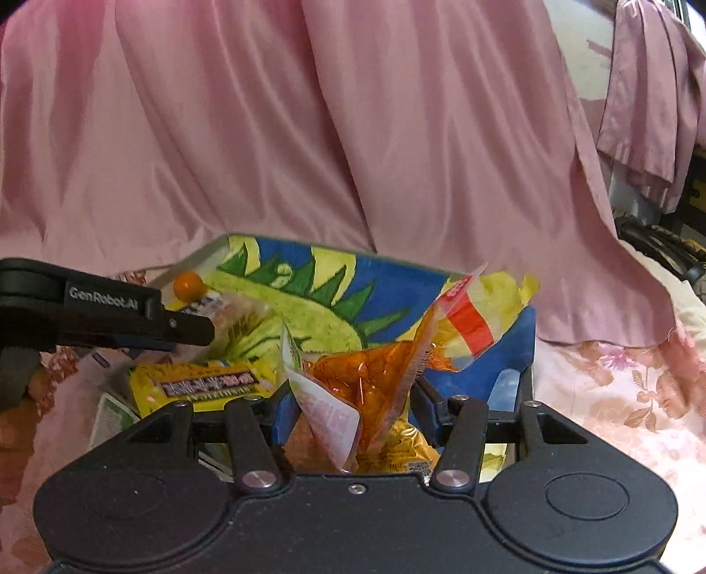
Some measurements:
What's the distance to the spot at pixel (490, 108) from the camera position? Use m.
0.340 meters

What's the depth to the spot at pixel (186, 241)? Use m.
0.444 meters

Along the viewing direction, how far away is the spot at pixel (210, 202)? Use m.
0.448 meters

